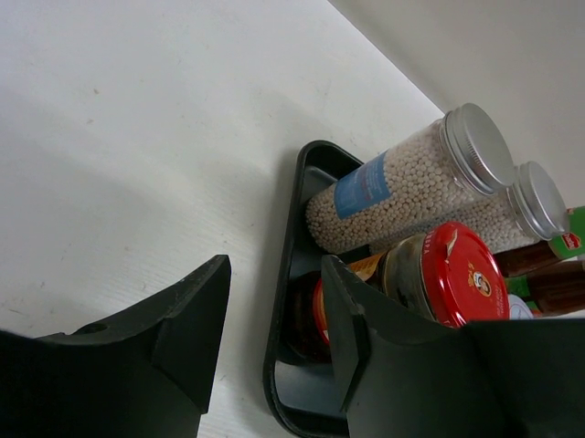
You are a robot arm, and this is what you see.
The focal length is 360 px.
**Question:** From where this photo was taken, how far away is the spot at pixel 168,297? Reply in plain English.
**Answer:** Seen from the camera, the spot at pixel 168,297 lies at a depth of 9.7 centimeters.

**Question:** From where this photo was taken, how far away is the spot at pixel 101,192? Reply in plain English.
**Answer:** Seen from the camera, the spot at pixel 101,192 lies at a depth of 21.6 centimeters.

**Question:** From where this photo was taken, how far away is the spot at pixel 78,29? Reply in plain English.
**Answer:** Seen from the camera, the spot at pixel 78,29 lies at a depth of 24.3 centimeters.

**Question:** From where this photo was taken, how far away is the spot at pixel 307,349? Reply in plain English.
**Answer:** Seen from the camera, the spot at pixel 307,349 lies at a depth of 24.0 centimeters.

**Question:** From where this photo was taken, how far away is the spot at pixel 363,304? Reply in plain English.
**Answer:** Seen from the camera, the spot at pixel 363,304 lies at a depth of 9.0 centimeters.

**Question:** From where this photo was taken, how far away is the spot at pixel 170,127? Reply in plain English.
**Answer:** Seen from the camera, the spot at pixel 170,127 lies at a depth of 26.1 centimeters.

